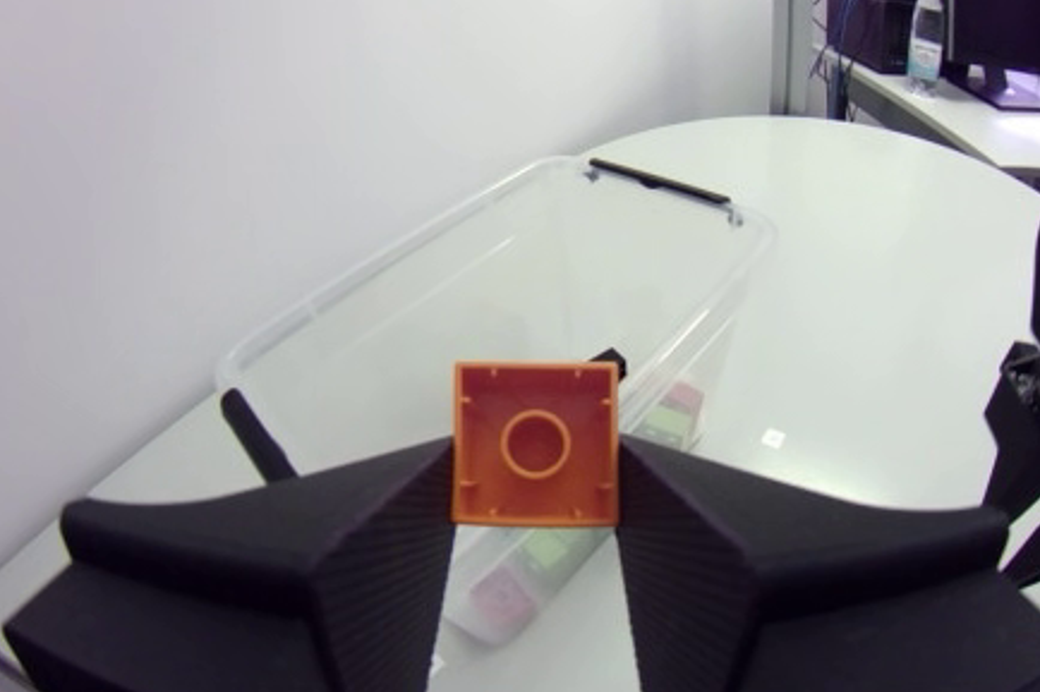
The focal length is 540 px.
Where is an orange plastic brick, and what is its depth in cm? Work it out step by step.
Pixel: (537, 446)
Edges: (534, 362), (534, 525)
Span in pixels = 525 - 362 = 163 px
True span ≈ 3.3 cm
Distance = focal length * true span / span in pixels = 540 * 3.3 / 163 = 10.9 cm
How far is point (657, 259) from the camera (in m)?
0.364
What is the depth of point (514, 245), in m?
0.386
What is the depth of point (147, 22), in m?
0.336
